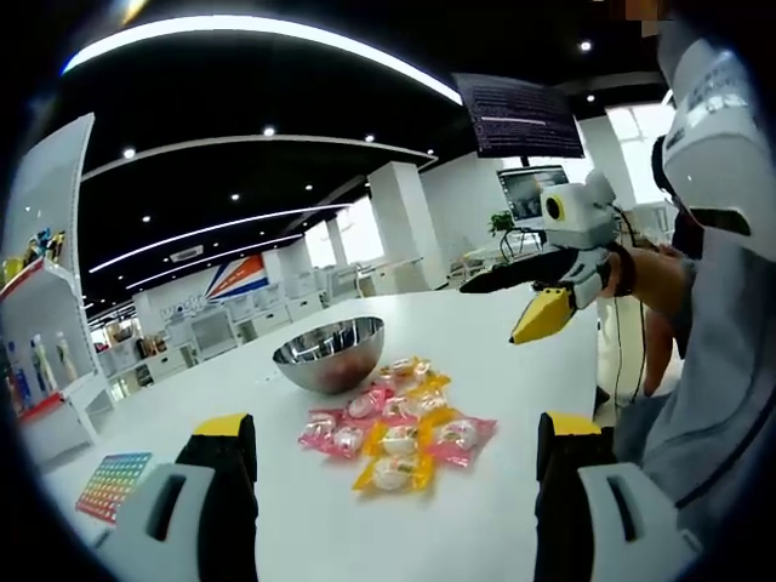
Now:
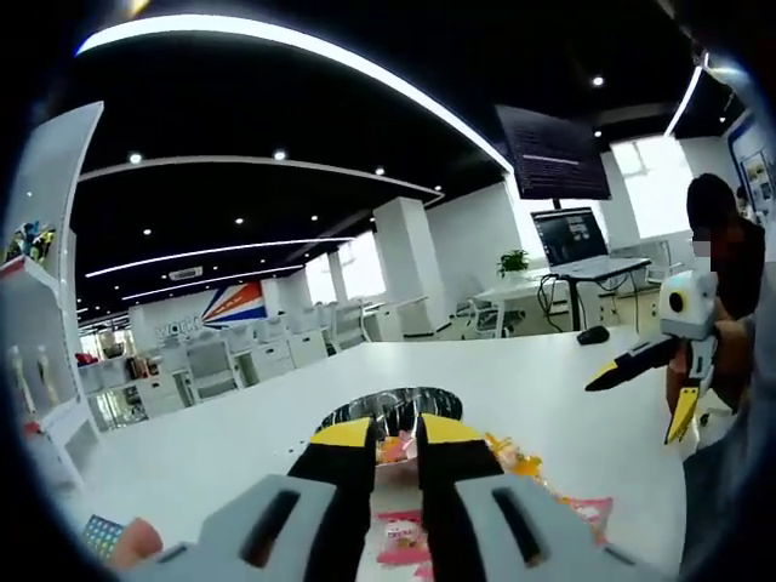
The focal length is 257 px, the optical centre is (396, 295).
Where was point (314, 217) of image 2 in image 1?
[309, 187]
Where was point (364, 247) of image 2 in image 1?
[361, 212]
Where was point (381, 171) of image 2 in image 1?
[371, 138]
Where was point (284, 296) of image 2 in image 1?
[285, 266]
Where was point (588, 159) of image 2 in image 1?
[557, 119]
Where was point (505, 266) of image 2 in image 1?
[495, 225]
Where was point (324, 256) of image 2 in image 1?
[322, 224]
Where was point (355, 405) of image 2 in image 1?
[309, 335]
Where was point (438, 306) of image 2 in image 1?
[434, 266]
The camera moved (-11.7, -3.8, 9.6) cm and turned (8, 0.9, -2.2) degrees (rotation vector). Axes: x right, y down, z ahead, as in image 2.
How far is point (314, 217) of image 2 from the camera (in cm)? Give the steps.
In image 1: (309, 187)
Lens distortion: too large to triangulate
Depth ~ 469.5 cm
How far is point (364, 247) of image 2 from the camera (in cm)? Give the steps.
In image 1: (361, 212)
Lens distortion: small
Corrected for the turn = (361, 212) rotated by (-8, -0.9, 2.2) degrees = (361, 249)
Parallax in x = 361 - 364 = -3 px, too small to triangulate
Depth ~ 561.8 cm
